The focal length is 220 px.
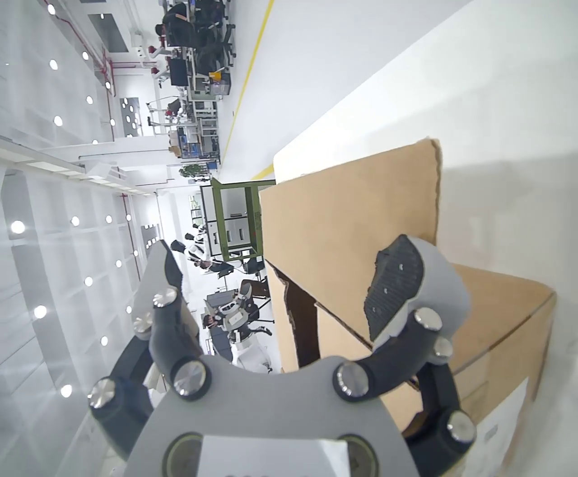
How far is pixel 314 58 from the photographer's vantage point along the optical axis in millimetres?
1543

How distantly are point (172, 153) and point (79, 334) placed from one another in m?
4.369

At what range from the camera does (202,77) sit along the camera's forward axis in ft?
12.546

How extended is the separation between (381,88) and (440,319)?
1.001 ft

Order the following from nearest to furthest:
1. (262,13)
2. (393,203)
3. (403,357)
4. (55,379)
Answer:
1. (403,357)
2. (393,203)
3. (262,13)
4. (55,379)

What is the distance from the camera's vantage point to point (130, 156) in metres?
5.046

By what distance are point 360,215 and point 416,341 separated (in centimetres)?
8.3

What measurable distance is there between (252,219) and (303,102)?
112.9 cm

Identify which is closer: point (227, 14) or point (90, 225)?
point (227, 14)

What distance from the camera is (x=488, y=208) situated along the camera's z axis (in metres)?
0.182

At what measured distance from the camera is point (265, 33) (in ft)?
7.507

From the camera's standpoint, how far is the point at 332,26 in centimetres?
129.9

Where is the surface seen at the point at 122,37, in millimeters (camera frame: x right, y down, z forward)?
(-3629, -4588, 4614)

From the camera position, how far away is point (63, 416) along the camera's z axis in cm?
335.2

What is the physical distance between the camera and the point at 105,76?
16.958ft

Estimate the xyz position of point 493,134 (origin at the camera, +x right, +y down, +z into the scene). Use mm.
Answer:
(184, -84, 166)

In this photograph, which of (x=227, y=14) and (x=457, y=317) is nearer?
(x=457, y=317)

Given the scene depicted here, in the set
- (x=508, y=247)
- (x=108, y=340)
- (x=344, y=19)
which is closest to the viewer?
(x=508, y=247)

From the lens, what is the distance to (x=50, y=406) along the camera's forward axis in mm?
3218

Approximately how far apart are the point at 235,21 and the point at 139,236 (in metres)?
5.928

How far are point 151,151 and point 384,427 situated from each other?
6.283m

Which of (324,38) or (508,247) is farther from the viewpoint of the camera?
(324,38)

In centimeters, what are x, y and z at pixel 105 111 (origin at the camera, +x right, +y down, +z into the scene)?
(-449.4, -316.8, 535.4)
